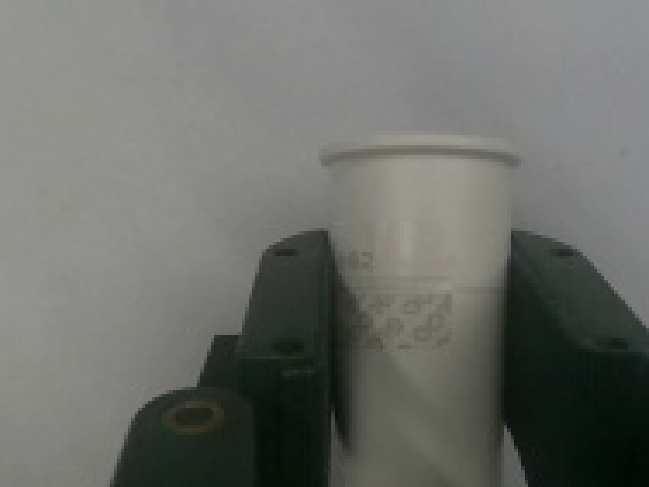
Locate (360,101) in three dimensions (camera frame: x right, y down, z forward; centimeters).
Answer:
(0.6, -2.4, 12.7)

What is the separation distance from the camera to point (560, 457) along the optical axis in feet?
0.239

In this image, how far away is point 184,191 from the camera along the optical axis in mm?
121

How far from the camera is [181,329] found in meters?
0.117

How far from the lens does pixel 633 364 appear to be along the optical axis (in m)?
0.069

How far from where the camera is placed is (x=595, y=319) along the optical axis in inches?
2.90

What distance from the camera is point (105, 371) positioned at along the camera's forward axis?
0.378 ft

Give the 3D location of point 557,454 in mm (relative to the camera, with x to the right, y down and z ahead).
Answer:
(23, 21, 73)

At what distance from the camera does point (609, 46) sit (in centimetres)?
13.4

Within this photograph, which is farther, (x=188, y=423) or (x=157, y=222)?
(x=157, y=222)

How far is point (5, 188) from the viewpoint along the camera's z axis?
0.118 meters

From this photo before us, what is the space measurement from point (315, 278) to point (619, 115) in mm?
77

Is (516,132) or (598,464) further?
(516,132)

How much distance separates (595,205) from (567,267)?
1.86 inches

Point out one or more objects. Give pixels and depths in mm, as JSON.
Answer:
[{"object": "white tube", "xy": [422, 350], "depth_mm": 76}]

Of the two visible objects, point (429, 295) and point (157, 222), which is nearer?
point (429, 295)

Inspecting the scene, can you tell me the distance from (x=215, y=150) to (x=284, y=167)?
0.46 inches

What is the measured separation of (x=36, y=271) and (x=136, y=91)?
3.3 centimetres
